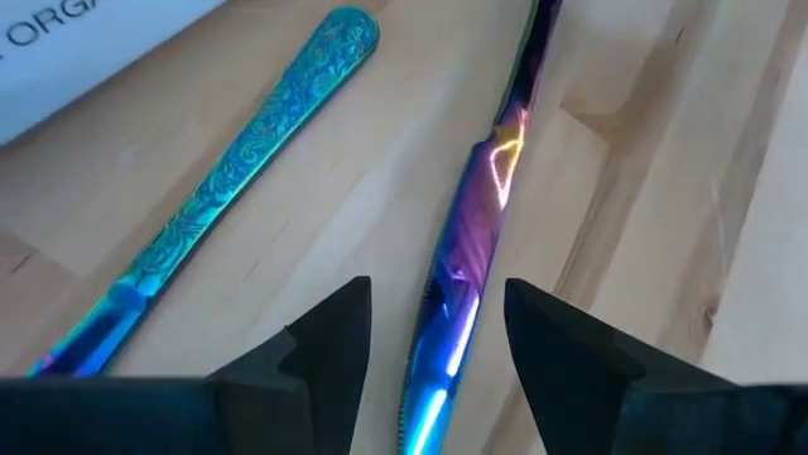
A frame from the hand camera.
1. What forward advance puts the fingertips level with the knife @ (467, 244)?
1) 0.012 meters
2) 0.025 meters
3) 0.006 meters
2
2. Give the lateral move that would center the gripper on the knife @ (467, 244).
Right 0.009 meters.
3. What's the sideways correction so the jaws line up with the teal patterned handle?
1) right 0.033 meters
2) left 0.033 meters
2
4. Along the gripper's forward direction, how far do the fingertips have left to the teal patterned handle?
1) 0.061 meters
2) 0.015 meters
3) 0.030 meters
4) 0.124 meters
1
5. My hand camera: how far up or down to the knife @ (467, 244) from my aim?
Up 0.005 meters.
